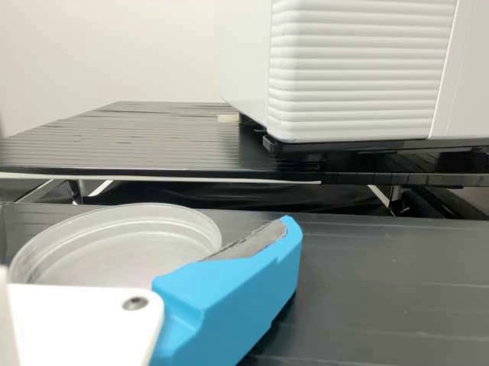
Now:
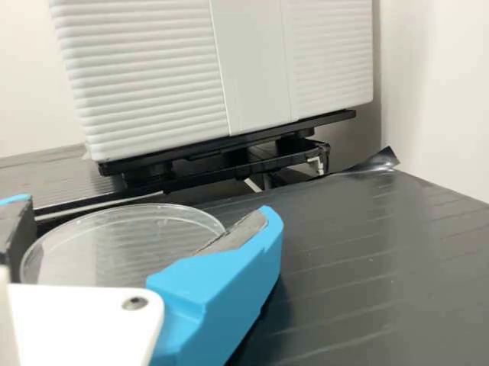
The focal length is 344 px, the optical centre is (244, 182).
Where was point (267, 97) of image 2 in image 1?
[483, 119]
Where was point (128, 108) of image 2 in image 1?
[328, 104]
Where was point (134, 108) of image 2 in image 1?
[334, 105]
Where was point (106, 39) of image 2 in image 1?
[333, 24]
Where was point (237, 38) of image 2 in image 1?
[473, 45]
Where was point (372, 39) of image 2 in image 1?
out of view
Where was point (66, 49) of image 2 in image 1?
[290, 28]
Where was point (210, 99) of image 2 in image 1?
[417, 109]
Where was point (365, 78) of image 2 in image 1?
out of view
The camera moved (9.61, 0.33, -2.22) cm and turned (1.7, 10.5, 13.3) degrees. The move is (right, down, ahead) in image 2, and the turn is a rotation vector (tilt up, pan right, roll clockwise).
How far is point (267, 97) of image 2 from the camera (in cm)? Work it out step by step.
Match in image 1: (483, 119)
Lens distortion: small
Corrected for the turn = (483, 119) rotated by (-1.7, -10.5, -13.3) degrees = (382, 94)
Disparity in x = 382 - 267 = 115 px
Pixels from centre = 382 - 244 = 138 px
Depth = (focal length * move right - pixels from centre * move ahead) / disparity = (344 * 9.61 - 138 * (-2.22)) / 115 = (3305.84 - (-306.36)) / 115 = 3612.2 / 115 = 31.4 cm
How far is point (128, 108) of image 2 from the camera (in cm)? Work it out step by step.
Match in image 1: (328, 104)
Lens distortion: small
Corrected for the turn = (328, 104) rotated by (-1.7, -10.5, -13.3) degrees = (245, 107)
Disparity in x = 245 - 128 = 117 px
Pixels from centre = 245 - 244 = 1 px
Depth = (focal length * move right - pixels from centre * move ahead) / disparity = (344 * 9.61 - 1 * (-2.22)) / 117 = (3305.84 - (-2.22)) / 117 = 3308.06 / 117 = 28.3 cm
